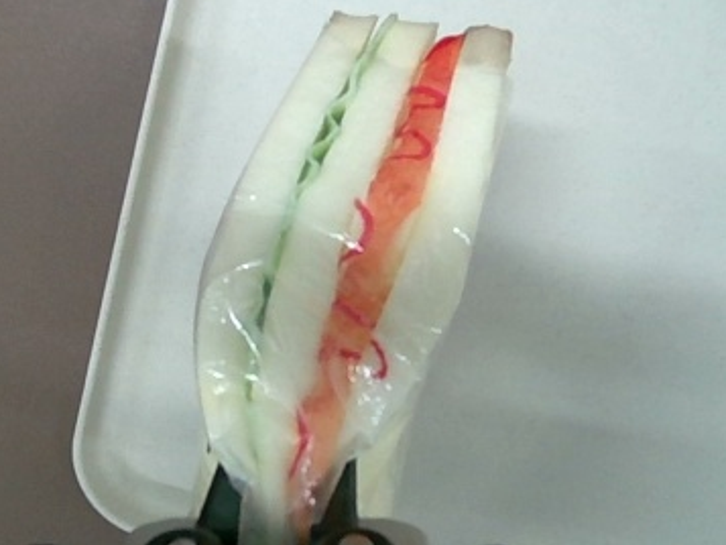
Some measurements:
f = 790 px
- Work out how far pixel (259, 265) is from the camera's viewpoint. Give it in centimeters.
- 14.3 centimeters
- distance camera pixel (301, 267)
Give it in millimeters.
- 143 millimeters
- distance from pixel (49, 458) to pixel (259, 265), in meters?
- 0.220 meters
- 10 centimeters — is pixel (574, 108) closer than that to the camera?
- no
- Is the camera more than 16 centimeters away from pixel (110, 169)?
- yes
